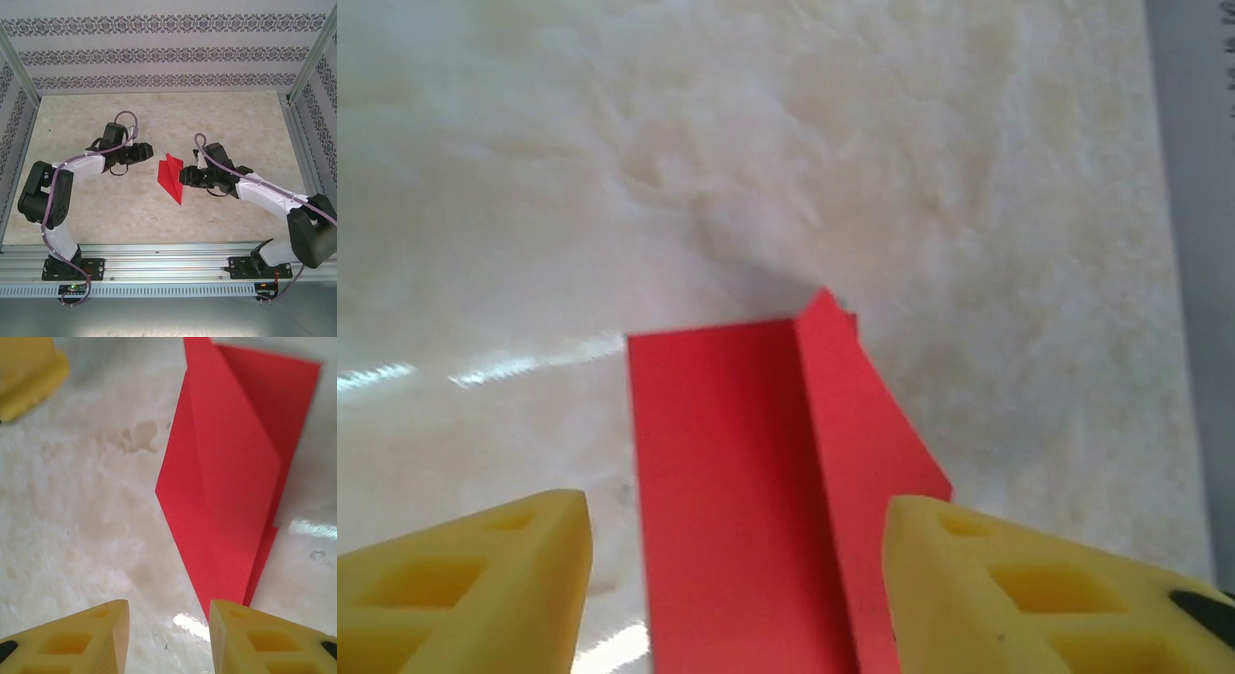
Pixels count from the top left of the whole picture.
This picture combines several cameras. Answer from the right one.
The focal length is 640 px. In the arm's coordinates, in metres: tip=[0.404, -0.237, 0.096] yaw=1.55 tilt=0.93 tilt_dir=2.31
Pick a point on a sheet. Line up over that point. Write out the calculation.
Sheet: pixel (744, 481)
Going straight down, the gripper lands at: (504, 463)
Offset right in the picture ≈ 0.077 m
Offset up in the picture ≈ -0.012 m
Picture right, in the arm's axes = (cos(yaw), sin(yaw)) = (cos(1.55), sin(1.55)) = (0.021, 1.000)
Picture up, in the arm's axes = (-sin(yaw), cos(yaw)) = (-1.000, 0.021)
Move = offset right × picture right + offset up × picture up = 0.077 × (0.021, 1.000) + (-0.012) × (-1.000, 0.021) = (0.014, 0.077) m
New position = tip + move = (0.404, -0.237) + (0.014, 0.077) = (0.418, -0.160) m
Length of the move = √(0.014² + 0.077²) = 0.078 m
Lined up before the move (within 0.02 m)? 0.078 ≥ 0.02, so no
